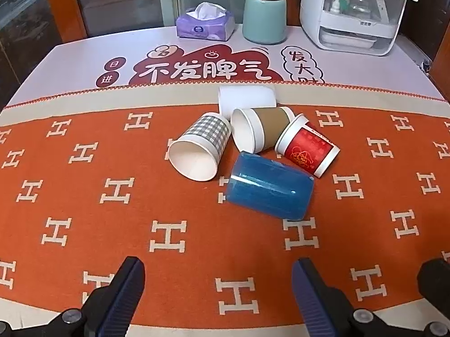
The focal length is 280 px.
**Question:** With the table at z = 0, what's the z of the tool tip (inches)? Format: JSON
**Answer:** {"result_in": 8.3}

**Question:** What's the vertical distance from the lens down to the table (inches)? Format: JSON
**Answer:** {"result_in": 13.3}

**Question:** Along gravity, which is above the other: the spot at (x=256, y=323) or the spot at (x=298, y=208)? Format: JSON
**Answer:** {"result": "spot at (x=298, y=208)"}

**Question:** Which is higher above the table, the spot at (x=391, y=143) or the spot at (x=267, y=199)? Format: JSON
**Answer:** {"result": "spot at (x=267, y=199)"}

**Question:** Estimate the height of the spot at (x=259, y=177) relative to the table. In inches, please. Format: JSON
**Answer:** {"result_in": 2.4}

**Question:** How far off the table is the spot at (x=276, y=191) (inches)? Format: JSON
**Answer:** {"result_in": 2.1}

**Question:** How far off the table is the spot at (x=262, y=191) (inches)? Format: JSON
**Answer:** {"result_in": 2.0}

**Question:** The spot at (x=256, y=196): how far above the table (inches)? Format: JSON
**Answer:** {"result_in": 1.7}

